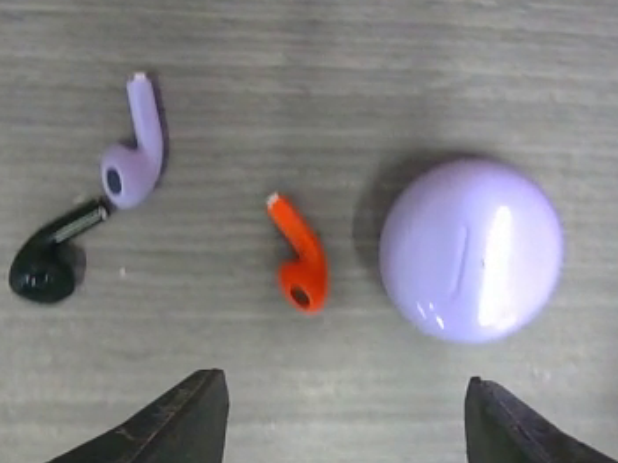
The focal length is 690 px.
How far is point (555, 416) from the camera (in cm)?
21.8
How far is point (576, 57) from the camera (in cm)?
18.3
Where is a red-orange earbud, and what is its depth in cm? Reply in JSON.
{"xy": [303, 277], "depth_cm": 18.4}
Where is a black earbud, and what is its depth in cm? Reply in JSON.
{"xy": [44, 268], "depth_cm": 17.6}
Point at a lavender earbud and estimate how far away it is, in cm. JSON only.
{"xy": [131, 171], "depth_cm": 16.8}
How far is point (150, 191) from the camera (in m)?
0.175
